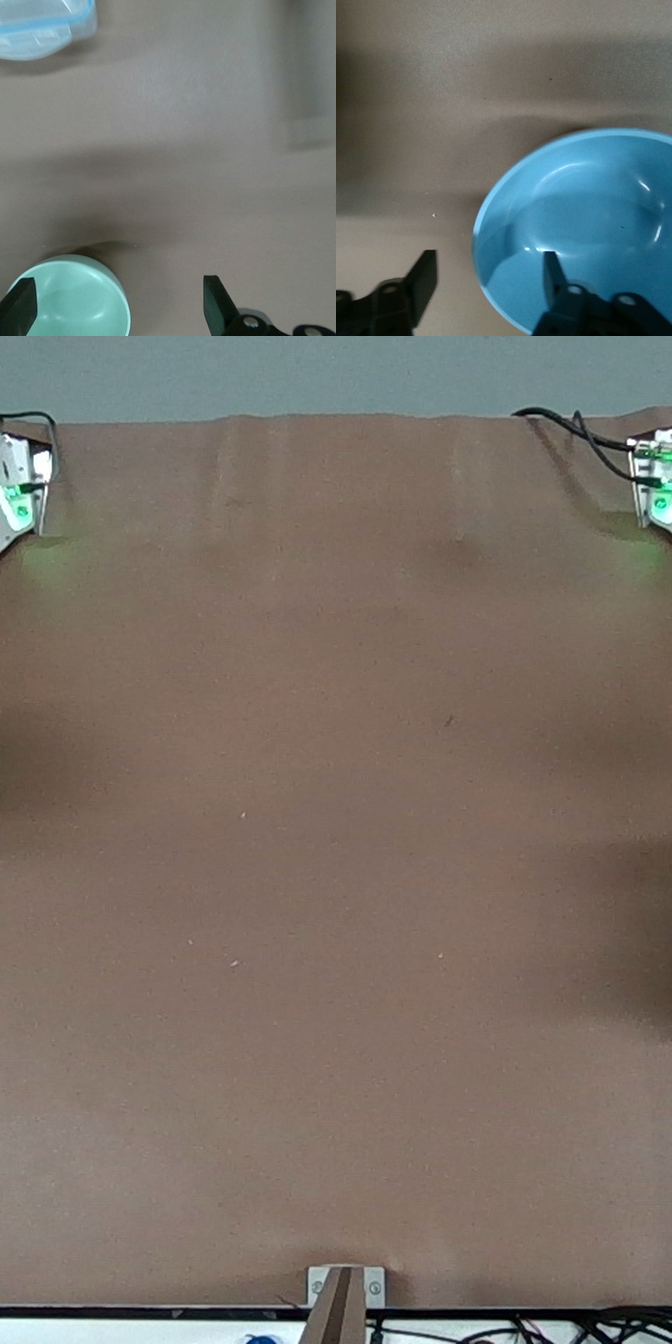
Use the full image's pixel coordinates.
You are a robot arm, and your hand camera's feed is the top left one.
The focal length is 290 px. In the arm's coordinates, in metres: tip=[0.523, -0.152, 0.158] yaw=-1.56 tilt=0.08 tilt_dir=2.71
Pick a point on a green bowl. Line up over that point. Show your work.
Green bowl: at (74, 309)
Going straight down, the gripper lands at: (132, 203)
Offset right in the image ≈ -0.070 m
Offset up in the image ≈ -0.129 m
Image right, in the arm's axes = (cos(yaw), sin(yaw)) = (cos(-1.56), sin(-1.56)) = (0.011, -1.000)
Image up, in the arm's axes = (-sin(yaw), cos(yaw)) = (1.000, 0.011)
Move = offset right * image right + offset up * image up = -0.070 * (0.011, -1.000) + (-0.129) * (1.000, 0.011) = (-0.130, 0.069) m
Target = tip + move = (0.523, -0.152) + (-0.130, 0.069) = (0.393, -0.083) m
Distance to move = sqrt((-0.130)^2 + 0.069^2) = 0.147 m
Already lined up (within 0.02 m)? 0.147 >= 0.02, so no
